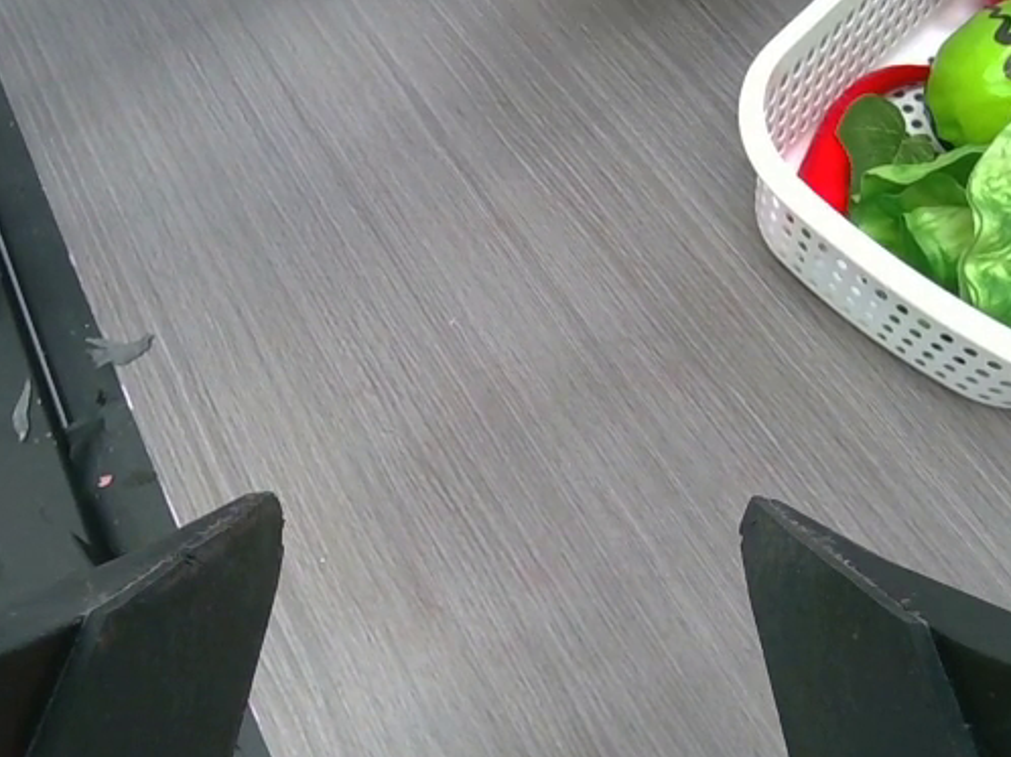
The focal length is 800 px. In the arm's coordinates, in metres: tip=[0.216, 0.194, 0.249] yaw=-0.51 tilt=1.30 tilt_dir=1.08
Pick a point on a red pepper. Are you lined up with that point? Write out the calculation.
Red pepper: pixel (825, 169)
Spot straight below the gripper: (536, 674)
Error right in the image ≈ 0.155 m
Error up in the image ≈ 0.253 m
Image right, in the arm's axes = (cos(yaw), sin(yaw)) = (cos(-0.51), sin(-0.51)) = (0.873, -0.488)
Image up, in the arm's axes = (-sin(yaw), cos(yaw)) = (0.488, 0.873)
Move = error right × image right + error up × image up = 0.155 × (0.873, -0.488) + 0.253 × (0.488, 0.873) = (0.259, 0.145) m
Goal = tip + move = (0.216, 0.194) + (0.259, 0.145) = (0.475, 0.339) m
Distance to move = √(0.259² + 0.145²) = 0.297 m
Lined up (within 0.02 m)? 0.297 ≥ 0.02, so no
